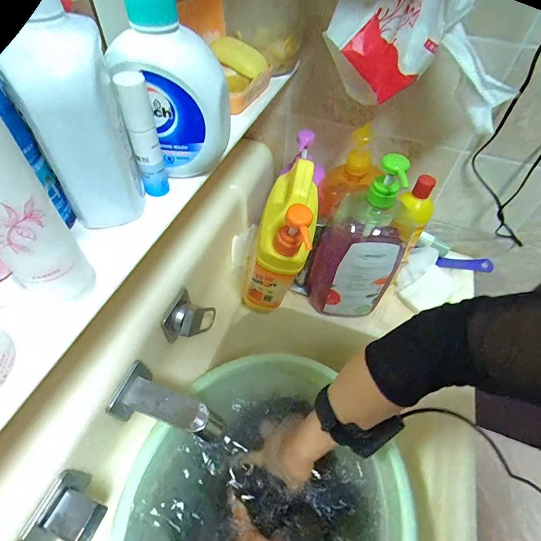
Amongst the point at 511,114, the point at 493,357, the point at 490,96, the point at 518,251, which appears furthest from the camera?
the point at 518,251

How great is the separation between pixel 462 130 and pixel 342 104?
185 millimetres

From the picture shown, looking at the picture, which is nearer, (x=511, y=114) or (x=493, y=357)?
(x=493, y=357)

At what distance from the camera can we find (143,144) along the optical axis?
0.261 meters

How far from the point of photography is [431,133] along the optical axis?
1.681ft

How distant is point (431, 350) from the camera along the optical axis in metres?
0.313

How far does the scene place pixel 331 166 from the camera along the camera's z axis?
2.087 feet

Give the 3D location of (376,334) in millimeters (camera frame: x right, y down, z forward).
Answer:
(185, 112, 577)

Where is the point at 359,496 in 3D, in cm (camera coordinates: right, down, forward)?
(11.6, 29.4, 42.9)

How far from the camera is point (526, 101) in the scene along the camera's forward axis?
0.460 metres

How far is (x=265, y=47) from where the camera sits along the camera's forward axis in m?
0.418

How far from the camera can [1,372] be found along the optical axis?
0.628 feet

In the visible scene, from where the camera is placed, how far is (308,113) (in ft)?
1.860

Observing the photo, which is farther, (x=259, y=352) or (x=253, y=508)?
(x=259, y=352)

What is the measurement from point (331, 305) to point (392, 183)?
22.9 cm

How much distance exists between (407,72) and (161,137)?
29.1cm

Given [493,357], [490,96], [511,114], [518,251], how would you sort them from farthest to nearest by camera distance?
[518,251] > [511,114] > [490,96] > [493,357]

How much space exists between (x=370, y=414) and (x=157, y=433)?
0.275 metres

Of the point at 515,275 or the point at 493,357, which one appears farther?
the point at 515,275

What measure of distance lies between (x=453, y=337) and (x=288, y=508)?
0.299 meters

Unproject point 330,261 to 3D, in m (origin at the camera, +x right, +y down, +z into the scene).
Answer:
(0.094, -0.014, 0.520)

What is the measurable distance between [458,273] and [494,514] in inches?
38.33

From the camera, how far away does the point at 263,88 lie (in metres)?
0.423
